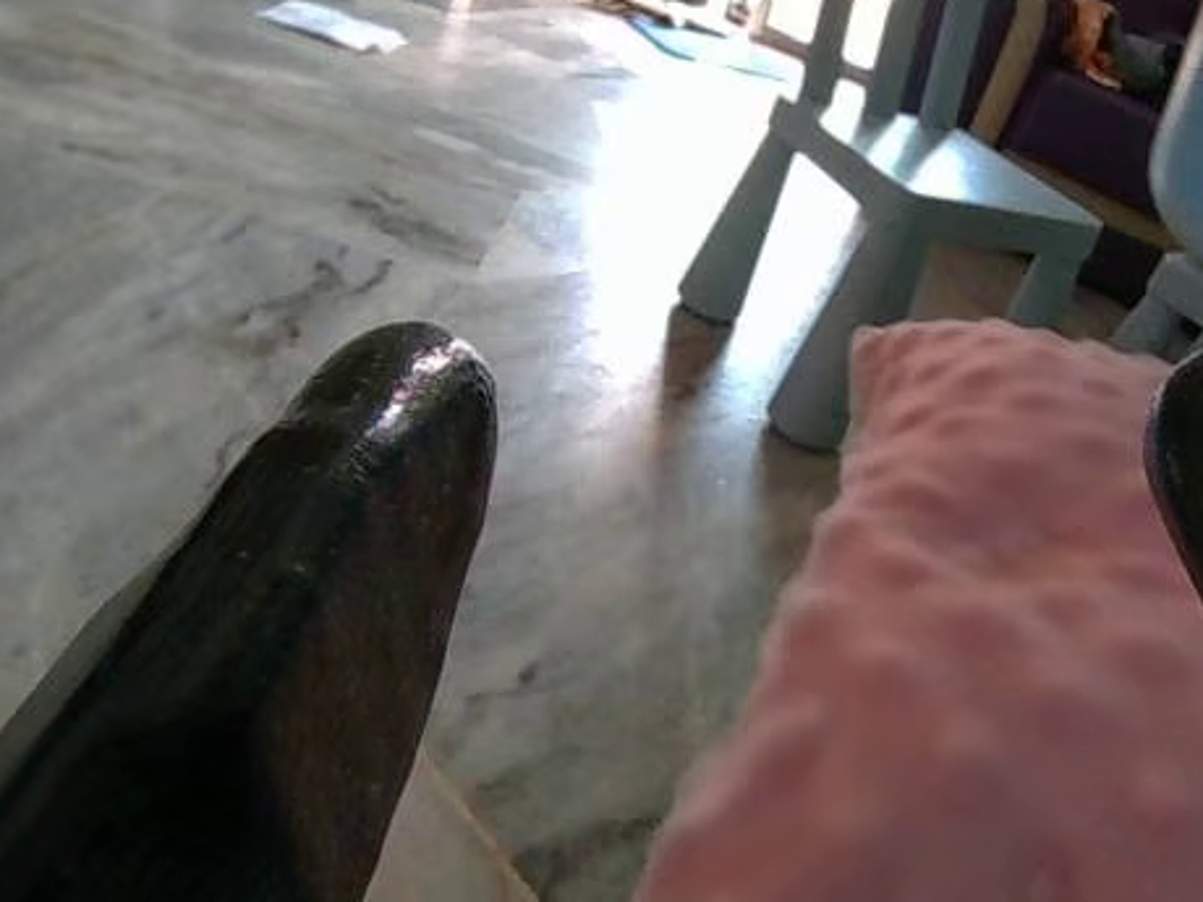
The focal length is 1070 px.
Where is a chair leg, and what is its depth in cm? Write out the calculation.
Location: (723, 270)
Edge pixels: (701, 314), (787, 143)
Span in the image = sqrt((787 - 701)^2 + (314 - 143)^2) = 191 px
Physical span ≈ 23.0 cm
Depth = focal length * physical span / span in the image = 1070 * 23.0 / 191 = 128.8 cm
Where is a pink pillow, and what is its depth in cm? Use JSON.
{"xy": [995, 746], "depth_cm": 14.8}
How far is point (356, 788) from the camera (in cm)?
7.2
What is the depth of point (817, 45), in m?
1.198
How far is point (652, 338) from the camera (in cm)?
120.2
